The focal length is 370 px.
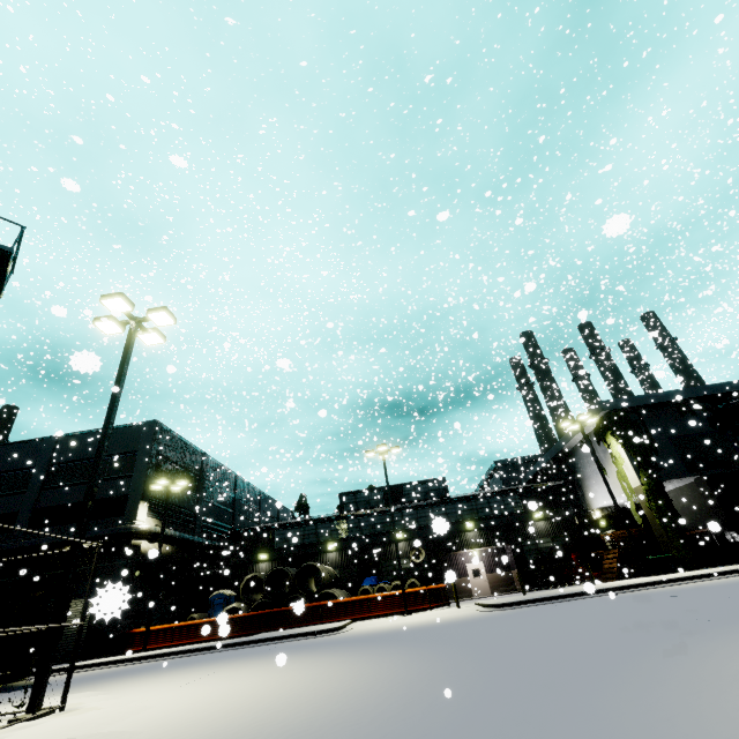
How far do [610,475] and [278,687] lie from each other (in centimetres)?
2828

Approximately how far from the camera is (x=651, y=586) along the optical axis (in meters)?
17.3

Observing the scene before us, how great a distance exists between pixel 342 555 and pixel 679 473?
25516mm

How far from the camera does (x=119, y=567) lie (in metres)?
23.9

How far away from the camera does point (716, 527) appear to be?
4320mm

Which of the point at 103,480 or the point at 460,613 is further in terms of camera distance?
the point at 103,480

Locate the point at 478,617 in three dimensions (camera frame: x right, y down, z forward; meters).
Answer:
(4.62, 10.49, 15.66)

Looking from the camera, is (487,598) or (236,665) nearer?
(236,665)

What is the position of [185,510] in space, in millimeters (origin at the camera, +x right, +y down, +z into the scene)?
(-15763, 12106, 31625)

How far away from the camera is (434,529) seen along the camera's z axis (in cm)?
329

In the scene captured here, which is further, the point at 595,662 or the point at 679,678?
the point at 595,662

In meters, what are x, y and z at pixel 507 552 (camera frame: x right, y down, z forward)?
(11.95, 15.85, 32.00)

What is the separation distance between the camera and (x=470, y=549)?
3062cm

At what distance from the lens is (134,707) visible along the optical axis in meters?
7.00

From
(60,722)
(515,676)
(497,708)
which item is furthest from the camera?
(60,722)

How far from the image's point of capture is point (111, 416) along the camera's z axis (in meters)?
10.4

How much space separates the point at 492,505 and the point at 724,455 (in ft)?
53.8

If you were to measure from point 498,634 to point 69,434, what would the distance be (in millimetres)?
33572

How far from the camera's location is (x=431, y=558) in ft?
102

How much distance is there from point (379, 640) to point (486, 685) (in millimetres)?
8937

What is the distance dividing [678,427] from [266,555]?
33.4m

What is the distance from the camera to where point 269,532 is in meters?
33.2

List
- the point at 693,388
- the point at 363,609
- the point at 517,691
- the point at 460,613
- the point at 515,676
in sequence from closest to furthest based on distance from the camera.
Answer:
the point at 517,691
the point at 515,676
the point at 460,613
the point at 363,609
the point at 693,388
